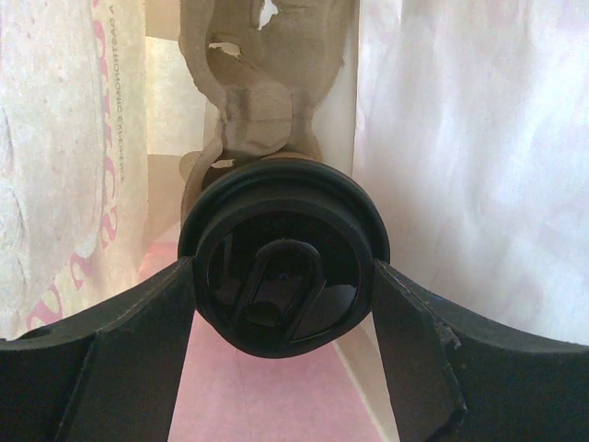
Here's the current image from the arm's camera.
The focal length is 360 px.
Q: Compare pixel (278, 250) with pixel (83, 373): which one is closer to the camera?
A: pixel (83, 373)
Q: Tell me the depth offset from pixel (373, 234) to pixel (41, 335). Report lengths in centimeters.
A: -6.8
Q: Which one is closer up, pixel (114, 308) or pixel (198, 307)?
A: pixel (114, 308)
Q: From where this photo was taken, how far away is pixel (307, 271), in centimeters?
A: 13.8
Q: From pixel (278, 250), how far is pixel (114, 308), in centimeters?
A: 5.9
